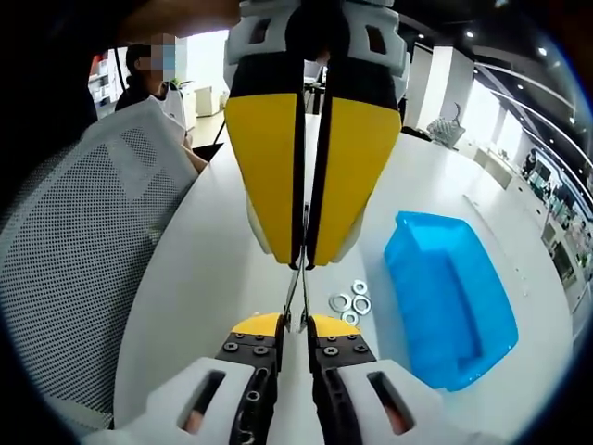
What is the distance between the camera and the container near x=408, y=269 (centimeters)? 14.9 centimeters
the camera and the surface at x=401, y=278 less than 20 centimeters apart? yes
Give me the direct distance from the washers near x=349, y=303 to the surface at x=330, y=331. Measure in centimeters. 7.8 centimeters
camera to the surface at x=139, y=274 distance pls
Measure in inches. 6.7 inches
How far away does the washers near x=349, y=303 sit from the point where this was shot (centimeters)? 15.7 centimeters
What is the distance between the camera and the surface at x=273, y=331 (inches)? 3.3 inches
